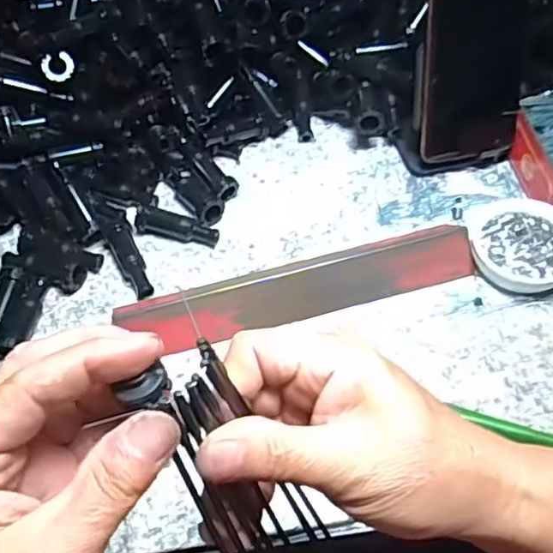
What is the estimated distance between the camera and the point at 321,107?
0.566m

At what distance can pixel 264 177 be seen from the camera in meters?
0.546

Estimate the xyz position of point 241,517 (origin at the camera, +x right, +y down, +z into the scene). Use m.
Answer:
(-0.014, 0.093, 0.244)

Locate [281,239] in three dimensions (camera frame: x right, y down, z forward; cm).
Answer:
(0.2, -2.8, 50.7)

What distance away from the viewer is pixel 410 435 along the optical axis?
0.755ft

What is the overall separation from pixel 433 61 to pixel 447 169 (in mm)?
98

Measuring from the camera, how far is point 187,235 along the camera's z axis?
0.494 m

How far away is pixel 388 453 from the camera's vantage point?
227 mm

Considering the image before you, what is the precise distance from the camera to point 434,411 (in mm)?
239

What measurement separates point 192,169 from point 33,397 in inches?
14.30

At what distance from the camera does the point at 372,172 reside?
54.8 centimetres

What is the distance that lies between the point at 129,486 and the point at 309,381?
0.079m

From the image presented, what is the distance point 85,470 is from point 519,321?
35.2cm

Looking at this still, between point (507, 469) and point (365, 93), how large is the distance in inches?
15.28

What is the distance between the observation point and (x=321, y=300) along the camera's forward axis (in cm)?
46.6

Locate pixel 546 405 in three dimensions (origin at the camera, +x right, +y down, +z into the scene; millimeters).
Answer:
(171, 84, 426)

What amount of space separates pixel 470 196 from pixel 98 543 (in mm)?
430

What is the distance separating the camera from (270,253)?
49.9 centimetres
